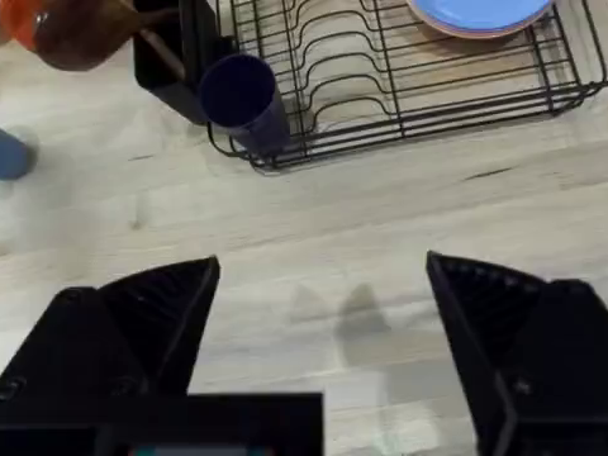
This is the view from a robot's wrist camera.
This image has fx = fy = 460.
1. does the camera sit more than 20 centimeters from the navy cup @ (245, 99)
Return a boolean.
True
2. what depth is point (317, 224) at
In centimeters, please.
Maybe 51.8 centimeters.
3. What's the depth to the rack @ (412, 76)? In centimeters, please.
It's about 53.0 centimeters away.
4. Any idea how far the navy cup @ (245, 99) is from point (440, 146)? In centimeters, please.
approx 21.9 centimeters
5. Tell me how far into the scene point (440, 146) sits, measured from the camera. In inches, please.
Looks like 20.1 inches.
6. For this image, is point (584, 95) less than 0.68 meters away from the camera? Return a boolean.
True
